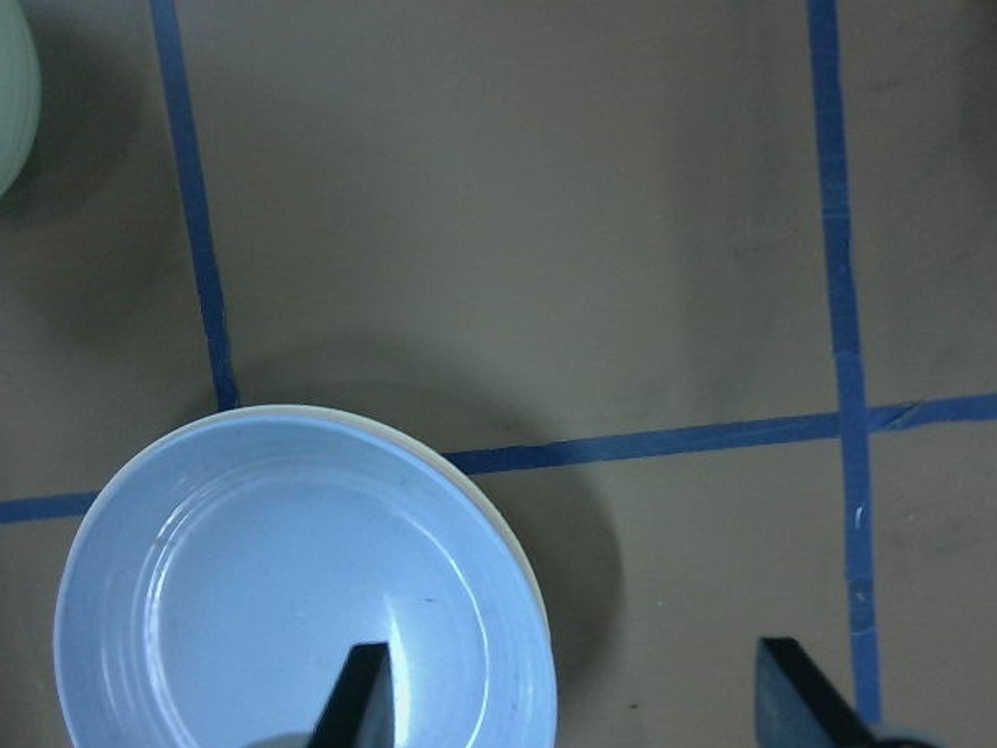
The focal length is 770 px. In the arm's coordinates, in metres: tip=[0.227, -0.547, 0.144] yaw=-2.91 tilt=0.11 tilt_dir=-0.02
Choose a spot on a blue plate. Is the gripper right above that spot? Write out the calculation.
Blue plate: pixel (274, 536)
Going straight down, the gripper lands at: (585, 514)
Offset right in the picture ≈ -0.124 m
Offset up in the picture ≈ -0.007 m
Picture right, in the arm's axes = (cos(yaw), sin(yaw)) = (cos(-2.91), sin(-2.91)) = (-0.973, -0.230)
Picture up, in the arm's axes = (-sin(yaw), cos(yaw)) = (0.230, -0.973)
Move = offset right × picture right + offset up × picture up = -0.124 × (-0.973, -0.230) + (-0.007) × (0.230, -0.973) = (0.119, 0.035) m
Target = tip + move = (0.227, -0.547) + (0.119, 0.035) = (0.346, -0.512) m
Length of the move = √(0.119² + 0.035²) = 0.124 m
Lined up (within 0.02 m)? 0.124 ≥ 0.02, so no
